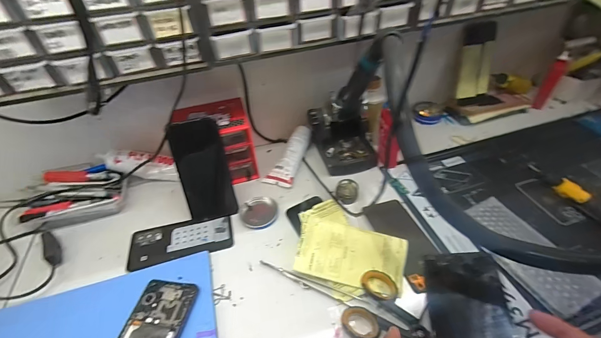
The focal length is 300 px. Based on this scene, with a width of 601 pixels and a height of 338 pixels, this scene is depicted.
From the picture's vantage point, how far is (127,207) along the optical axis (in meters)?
0.528

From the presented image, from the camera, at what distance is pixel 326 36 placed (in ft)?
1.339

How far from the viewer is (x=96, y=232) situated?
19.07 inches

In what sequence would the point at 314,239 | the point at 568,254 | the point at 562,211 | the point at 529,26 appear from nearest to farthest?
the point at 568,254 → the point at 314,239 → the point at 562,211 → the point at 529,26

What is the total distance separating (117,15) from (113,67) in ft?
0.201

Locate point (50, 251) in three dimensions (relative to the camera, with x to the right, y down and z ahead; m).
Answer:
(-0.369, 0.121, 0.442)

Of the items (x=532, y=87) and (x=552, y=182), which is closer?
(x=552, y=182)

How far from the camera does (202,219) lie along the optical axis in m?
0.493

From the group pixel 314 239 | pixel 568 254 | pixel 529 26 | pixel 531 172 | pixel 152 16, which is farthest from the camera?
pixel 529 26

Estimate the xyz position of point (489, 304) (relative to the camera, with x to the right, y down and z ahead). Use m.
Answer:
(0.187, 0.134, 0.296)

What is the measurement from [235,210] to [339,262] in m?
0.196

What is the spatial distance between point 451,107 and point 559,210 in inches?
11.48

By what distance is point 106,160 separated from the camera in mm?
514

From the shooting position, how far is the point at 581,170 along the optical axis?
54.3 cm

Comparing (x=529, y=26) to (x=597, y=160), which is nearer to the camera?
(x=597, y=160)

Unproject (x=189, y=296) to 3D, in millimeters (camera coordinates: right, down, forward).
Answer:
(-143, 165, 389)

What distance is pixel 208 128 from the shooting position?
1.537ft

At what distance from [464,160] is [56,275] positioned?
0.702m

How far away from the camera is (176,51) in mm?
369

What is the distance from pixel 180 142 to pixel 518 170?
0.587m

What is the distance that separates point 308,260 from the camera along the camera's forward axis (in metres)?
0.415

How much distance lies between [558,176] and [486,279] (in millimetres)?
334
